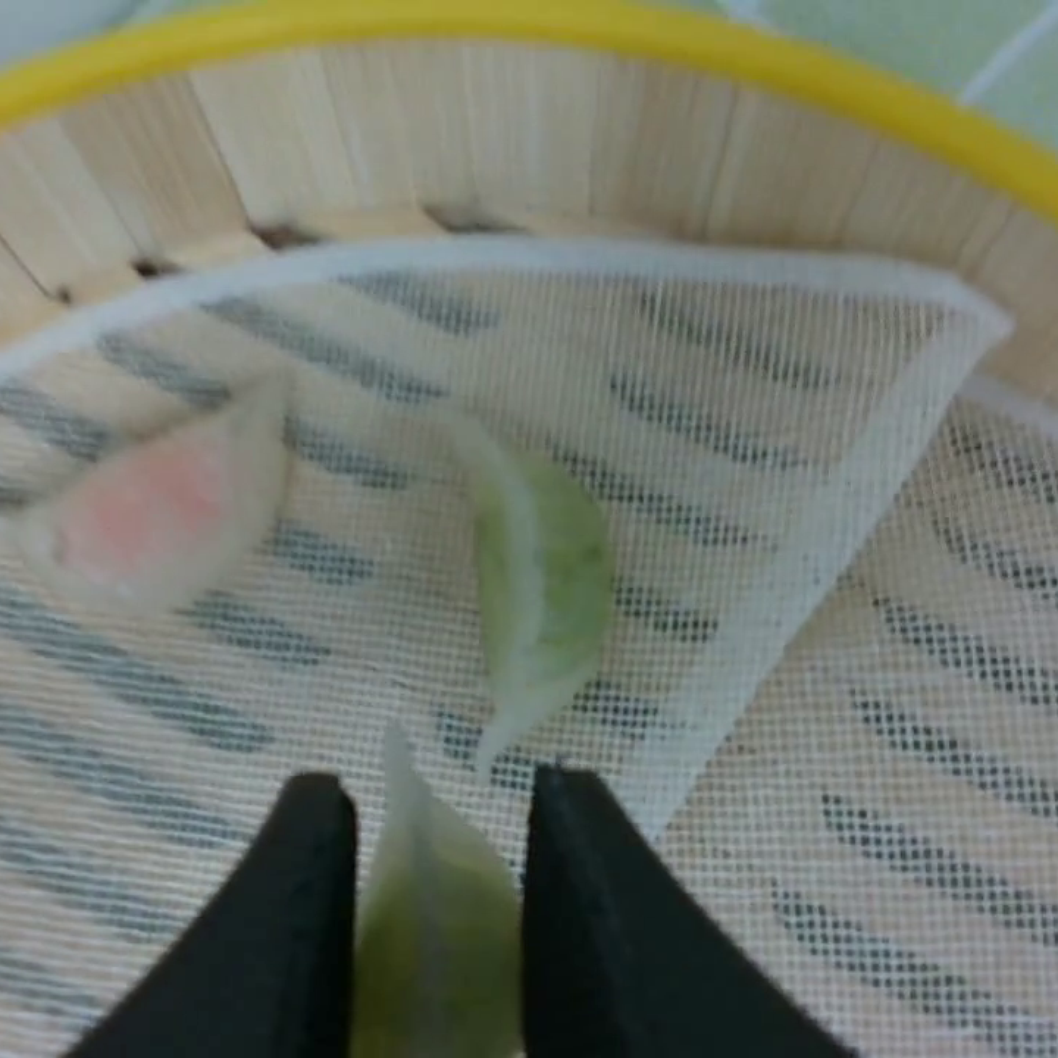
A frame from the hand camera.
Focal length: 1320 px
Not the length, the width: how wide is the pink dumpling?
=> 25 millimeters
From end to end, how long is the pink dumpling?
=> 39 millimeters
please estimate depth for the steamer basket
=> 193 millimeters
From this vantage point, how far off is the pink dumpling?
=> 198 millimeters
